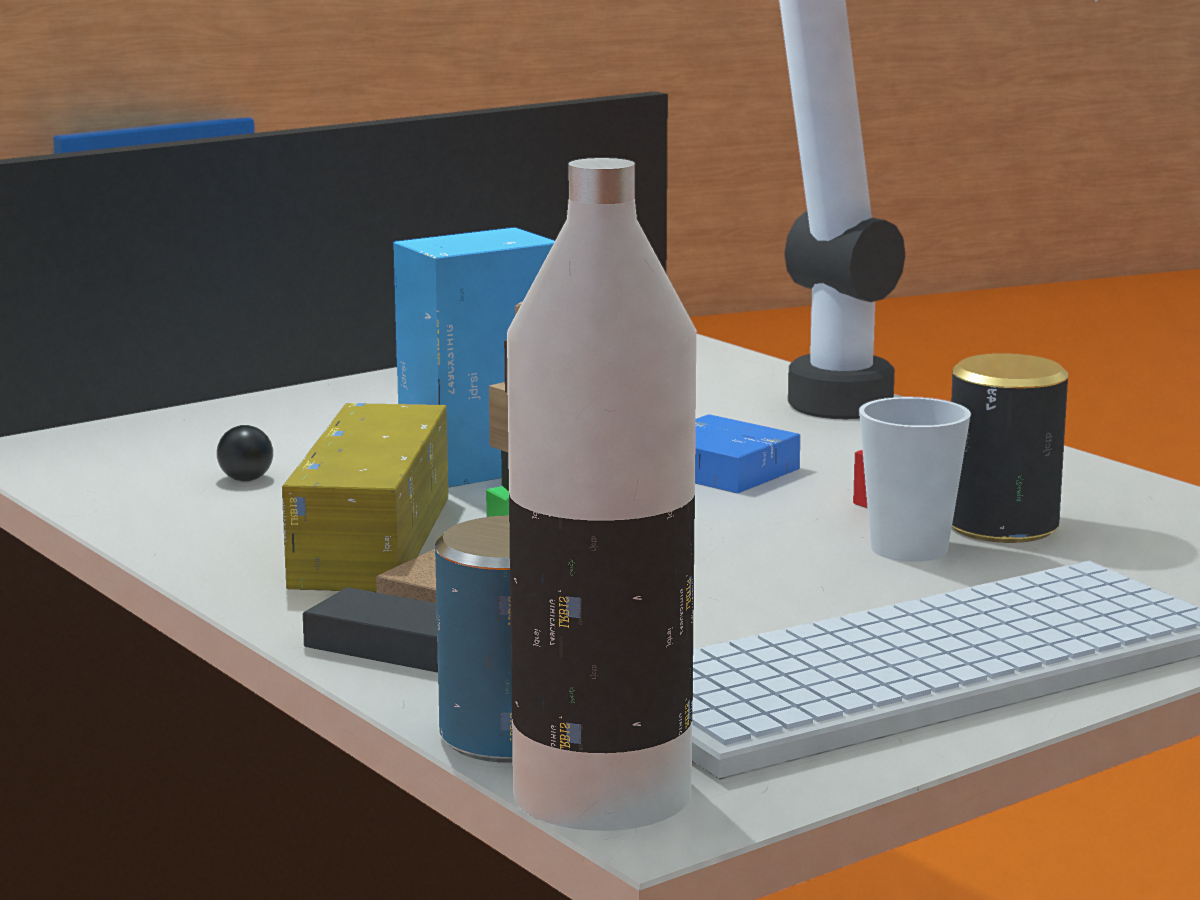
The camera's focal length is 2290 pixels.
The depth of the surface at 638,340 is 1.02 meters.
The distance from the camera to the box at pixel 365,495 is 1.38 meters.
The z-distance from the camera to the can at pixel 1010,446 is 1.46 meters.
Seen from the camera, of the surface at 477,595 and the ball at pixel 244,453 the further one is the ball at pixel 244,453.
